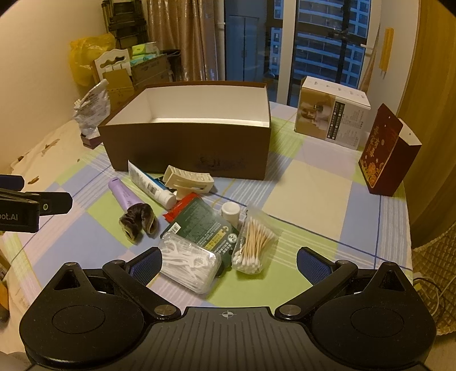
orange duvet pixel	Not in frame.
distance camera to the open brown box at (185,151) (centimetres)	38.3
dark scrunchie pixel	(138,221)
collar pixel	Collar not visible.
